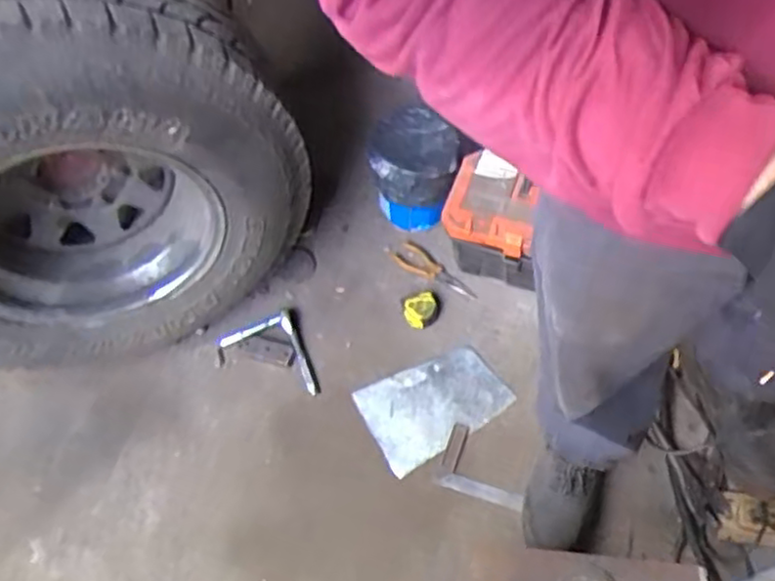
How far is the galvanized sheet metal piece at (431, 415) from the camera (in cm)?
134.1
